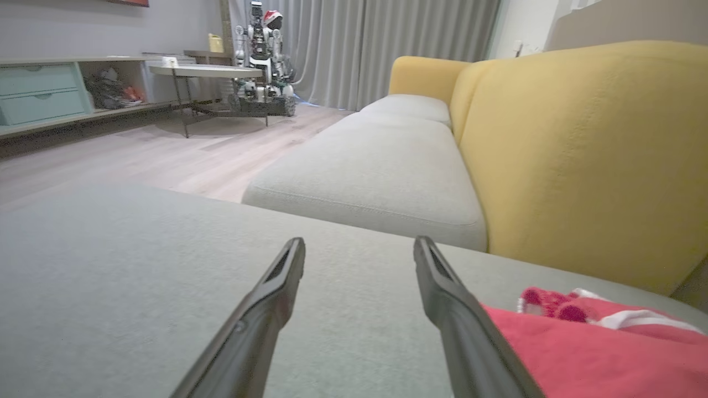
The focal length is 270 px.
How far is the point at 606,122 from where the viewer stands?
369 mm

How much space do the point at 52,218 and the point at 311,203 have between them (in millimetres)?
402

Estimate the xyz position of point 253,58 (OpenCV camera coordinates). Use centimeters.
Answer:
(-92.8, -129.0, 251.2)

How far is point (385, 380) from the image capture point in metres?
0.206

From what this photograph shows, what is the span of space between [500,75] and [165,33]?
278.9 cm

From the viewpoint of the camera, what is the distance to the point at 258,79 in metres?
2.585

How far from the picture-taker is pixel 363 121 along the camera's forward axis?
1132mm

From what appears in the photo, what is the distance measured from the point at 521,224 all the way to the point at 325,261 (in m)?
0.369

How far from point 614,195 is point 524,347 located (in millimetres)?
352

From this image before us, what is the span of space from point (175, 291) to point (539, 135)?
0.578m

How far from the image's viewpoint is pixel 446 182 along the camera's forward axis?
661 millimetres

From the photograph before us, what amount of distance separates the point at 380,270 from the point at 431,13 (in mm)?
3428

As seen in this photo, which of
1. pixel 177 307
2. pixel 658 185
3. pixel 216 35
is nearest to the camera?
pixel 177 307

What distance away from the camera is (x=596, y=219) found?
0.408 meters

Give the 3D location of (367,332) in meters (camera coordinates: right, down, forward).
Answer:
(0.012, 0.118, 0.241)

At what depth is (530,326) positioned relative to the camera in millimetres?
191

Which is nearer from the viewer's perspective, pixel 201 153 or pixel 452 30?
pixel 201 153

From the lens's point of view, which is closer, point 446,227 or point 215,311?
point 215,311

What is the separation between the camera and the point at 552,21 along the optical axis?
1.341m

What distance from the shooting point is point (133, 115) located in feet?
7.798

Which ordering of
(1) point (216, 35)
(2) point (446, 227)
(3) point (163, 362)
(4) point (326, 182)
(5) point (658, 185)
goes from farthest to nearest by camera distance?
(1) point (216, 35), (4) point (326, 182), (2) point (446, 227), (5) point (658, 185), (3) point (163, 362)

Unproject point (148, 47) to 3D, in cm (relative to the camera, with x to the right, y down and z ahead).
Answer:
(-171.4, -126.0, 222.3)

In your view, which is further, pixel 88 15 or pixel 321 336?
pixel 88 15
